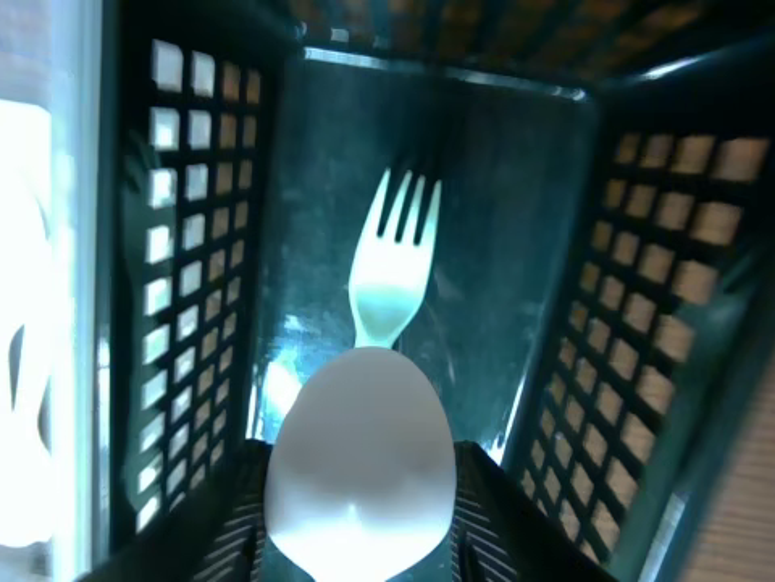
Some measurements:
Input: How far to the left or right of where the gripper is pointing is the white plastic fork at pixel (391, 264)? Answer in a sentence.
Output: Lining my fingers up with the white plastic fork at pixel (391, 264) takes a sideways move of 1.1 centimeters to the right.
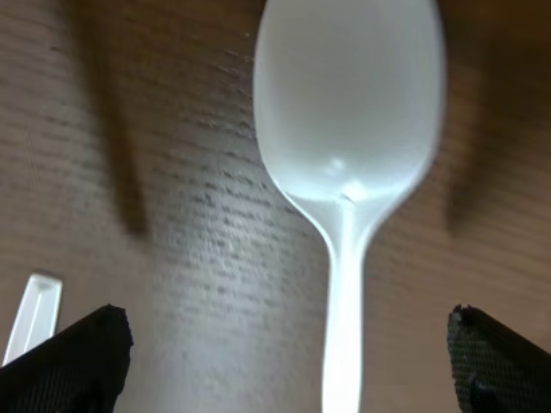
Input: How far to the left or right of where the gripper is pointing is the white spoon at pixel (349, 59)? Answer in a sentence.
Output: Lining my fingers up with the white spoon at pixel (349, 59) takes a sideways move of 1.3 centimeters to the right.
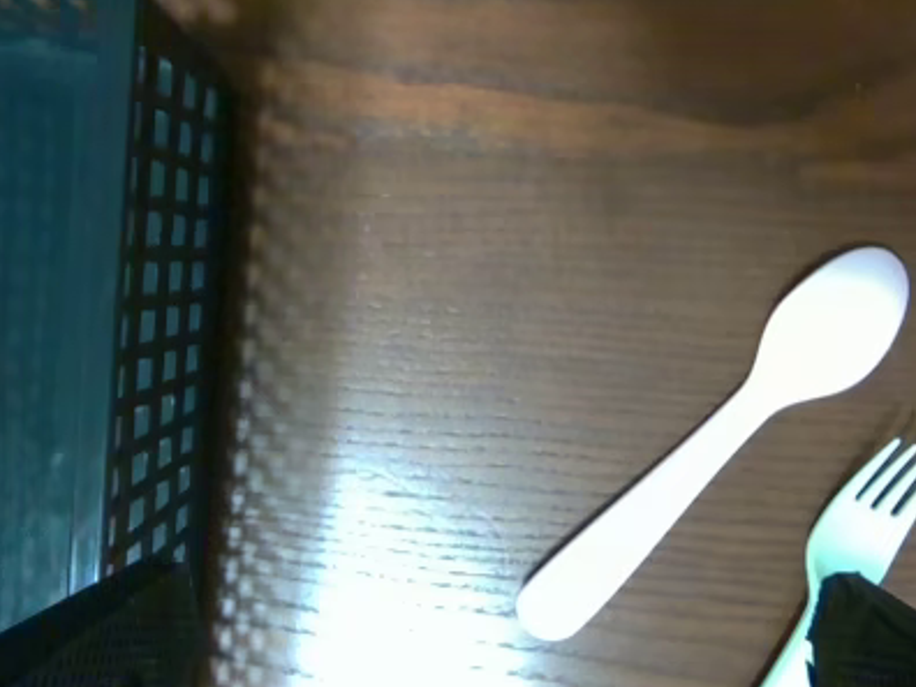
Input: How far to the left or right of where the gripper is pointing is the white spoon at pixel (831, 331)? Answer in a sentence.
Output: Lining my fingers up with the white spoon at pixel (831, 331) takes a sideways move of 9.9 centimeters to the right.
